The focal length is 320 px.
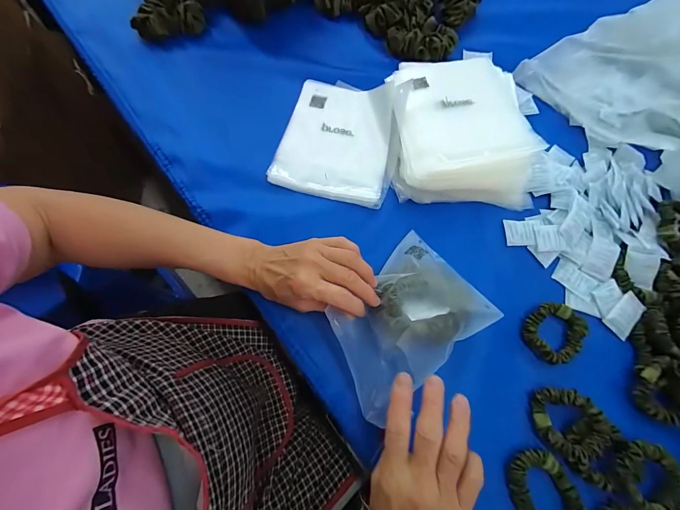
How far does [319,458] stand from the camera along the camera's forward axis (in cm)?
43.3

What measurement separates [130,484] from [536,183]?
20.43 inches

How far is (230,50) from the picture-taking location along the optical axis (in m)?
0.487

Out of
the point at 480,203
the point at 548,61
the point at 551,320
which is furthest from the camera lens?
the point at 548,61

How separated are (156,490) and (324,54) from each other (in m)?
0.570

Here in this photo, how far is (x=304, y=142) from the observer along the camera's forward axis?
17.02 inches

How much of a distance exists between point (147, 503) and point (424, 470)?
0.701ft

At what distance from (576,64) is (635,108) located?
4.22 inches

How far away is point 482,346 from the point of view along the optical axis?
0.367 metres

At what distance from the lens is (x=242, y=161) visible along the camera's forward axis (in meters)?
0.419

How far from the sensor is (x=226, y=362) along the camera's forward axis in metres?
0.442

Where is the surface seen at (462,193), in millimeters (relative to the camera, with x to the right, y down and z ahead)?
(149, -75, 394)

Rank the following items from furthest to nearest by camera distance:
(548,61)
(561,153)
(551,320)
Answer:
(548,61), (561,153), (551,320)

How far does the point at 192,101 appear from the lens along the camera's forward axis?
45.1 centimetres

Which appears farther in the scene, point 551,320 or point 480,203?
point 480,203

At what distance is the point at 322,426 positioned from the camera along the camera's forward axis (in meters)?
0.473

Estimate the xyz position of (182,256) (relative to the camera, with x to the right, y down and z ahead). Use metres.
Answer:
(-0.158, 0.001, 0.323)

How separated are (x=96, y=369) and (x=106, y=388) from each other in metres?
0.017

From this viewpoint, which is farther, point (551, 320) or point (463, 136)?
point (463, 136)

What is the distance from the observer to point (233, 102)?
45.2 cm

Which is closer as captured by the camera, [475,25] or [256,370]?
[256,370]

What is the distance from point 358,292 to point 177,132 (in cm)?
33.3

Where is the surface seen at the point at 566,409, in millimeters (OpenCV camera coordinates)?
(229, 156, 325)
